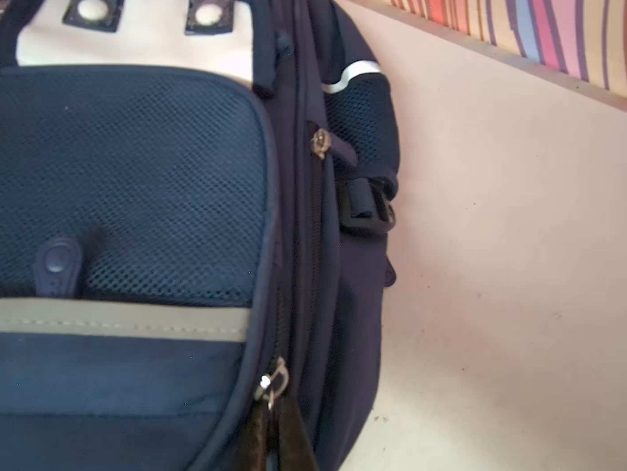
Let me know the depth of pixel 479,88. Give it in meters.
0.289 meters

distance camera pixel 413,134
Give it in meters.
0.271 meters

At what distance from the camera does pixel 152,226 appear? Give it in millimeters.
97 millimeters

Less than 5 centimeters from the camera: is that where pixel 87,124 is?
No

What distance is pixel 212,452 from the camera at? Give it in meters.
0.082 meters

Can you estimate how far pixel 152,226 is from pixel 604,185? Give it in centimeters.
32.0 centimeters

